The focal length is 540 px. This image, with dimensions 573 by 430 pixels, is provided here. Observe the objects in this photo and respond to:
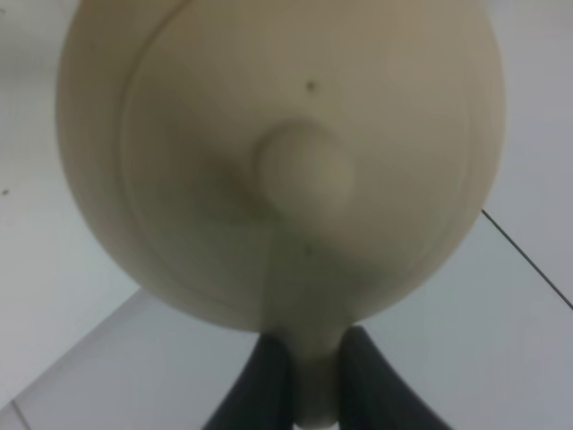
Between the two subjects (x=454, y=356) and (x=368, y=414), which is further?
(x=454, y=356)

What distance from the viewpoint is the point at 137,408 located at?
1.594 feet

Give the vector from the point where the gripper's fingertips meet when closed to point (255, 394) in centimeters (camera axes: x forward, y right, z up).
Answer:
(-3.1, -0.8, 0.1)

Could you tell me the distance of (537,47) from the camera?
462 millimetres

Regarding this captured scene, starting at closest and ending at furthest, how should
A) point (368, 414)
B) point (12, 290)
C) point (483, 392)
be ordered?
point (368, 414), point (12, 290), point (483, 392)

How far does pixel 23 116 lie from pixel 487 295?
36.9cm

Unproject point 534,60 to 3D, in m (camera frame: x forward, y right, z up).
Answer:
(0.462, 0.206, 0.130)

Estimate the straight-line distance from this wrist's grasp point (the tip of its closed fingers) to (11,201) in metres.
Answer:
0.181

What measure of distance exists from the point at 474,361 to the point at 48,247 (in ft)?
1.083

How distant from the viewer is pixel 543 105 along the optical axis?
45.8 cm

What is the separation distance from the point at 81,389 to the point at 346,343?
453mm

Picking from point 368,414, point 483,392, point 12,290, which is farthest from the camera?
point 483,392

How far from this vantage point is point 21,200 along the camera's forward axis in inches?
9.86

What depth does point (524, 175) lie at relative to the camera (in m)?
0.457

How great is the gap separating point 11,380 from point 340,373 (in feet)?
1.333

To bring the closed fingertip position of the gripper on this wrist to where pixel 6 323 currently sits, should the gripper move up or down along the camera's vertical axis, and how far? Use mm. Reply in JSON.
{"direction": "down", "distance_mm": 37}

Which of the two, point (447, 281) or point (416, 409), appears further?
point (447, 281)

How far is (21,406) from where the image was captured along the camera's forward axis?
497 millimetres

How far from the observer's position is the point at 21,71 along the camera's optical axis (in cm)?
19.2

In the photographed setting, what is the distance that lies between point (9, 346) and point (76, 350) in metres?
0.110

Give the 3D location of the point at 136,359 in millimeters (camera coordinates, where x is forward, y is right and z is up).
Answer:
(490, -136, -128)

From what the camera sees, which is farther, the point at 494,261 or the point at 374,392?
the point at 494,261

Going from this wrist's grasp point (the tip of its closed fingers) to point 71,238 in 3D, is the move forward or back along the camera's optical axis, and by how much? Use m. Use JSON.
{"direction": "forward", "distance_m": 0.189}

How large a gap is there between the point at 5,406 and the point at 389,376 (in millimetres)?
492

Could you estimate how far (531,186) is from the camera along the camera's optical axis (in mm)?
455

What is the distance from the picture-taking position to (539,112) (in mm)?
458

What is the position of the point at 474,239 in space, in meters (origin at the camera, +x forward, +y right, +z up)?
(0.455, 0.155, -0.020)
